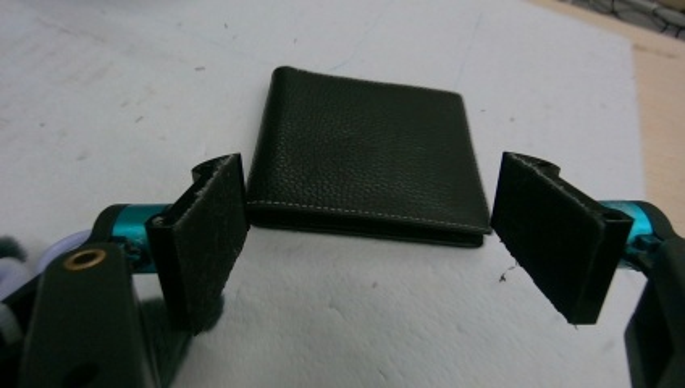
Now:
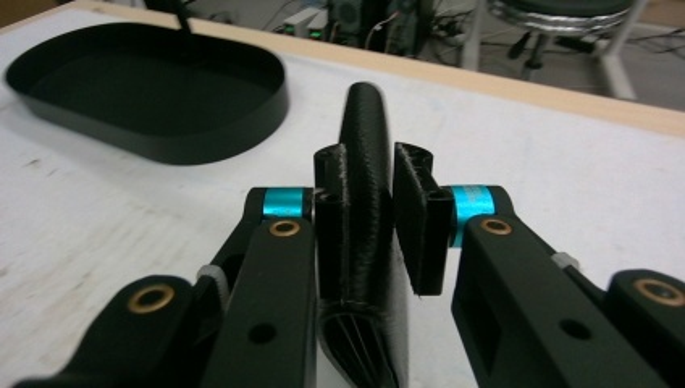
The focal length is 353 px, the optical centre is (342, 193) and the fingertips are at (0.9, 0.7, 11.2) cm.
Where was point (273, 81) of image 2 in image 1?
out of view
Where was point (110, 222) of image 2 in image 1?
[12, 35]
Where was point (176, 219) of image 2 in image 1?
[98, 41]
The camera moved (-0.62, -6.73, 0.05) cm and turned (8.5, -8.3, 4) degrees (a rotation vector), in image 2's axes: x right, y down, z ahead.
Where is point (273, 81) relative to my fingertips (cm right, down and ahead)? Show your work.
In image 1: out of view, so can't triangulate
Depth by eye ≈ 33.8 cm
Right of the camera = (x - centre x) · depth / focal length = (273 - 342) · 33.8 / 353 = -6.6 cm
Down from the camera = (y - centre y) · depth / focal length = (81 - 193) · 33.8 / 353 = -10.7 cm
Offset = (right, down, depth) - fingertips = (-6.6, -10.7, 33.8) - (0.9, 0.7, 11.2) = (-7.5, -11.4, 22.6) cm
Is that point where the fingertips would close? no
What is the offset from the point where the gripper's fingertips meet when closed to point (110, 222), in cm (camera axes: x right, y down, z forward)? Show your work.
In image 1: (12, 35)
Lens distortion: small
Without the rotation = (12, 35) rotated by (-8.5, 8.3, -4) degrees = (102, 126)
Disparity in y = 126 - 222 = -96 px
Pixels from centre = 126 - 193 = -67 px
Depth = (focal length · move down - pixels from centre · move ahead) / disparity = (353 · (-6.73) - (-67) · 0.05) / (-96) = (-2375.69 - (-3.35)) / (-96) = -2372.34 / (-96) = 24.7 cm
Right of the camera = (x - centre x) · depth / focal length = (110 - 342) · 24.7 / 353 = -16.2 cm
Down from the camera = (y - centre y) · depth / focal length = (222 - 193) · 24.7 / 353 = 2.0 cm
Offset = (right, down, depth) - fingertips = (-16.2, 2.0, 24.7) - (0.9, 0.7, 11.2) = (-17.1, 1.3, 13.5) cm
Is that point where the fingertips would close? no
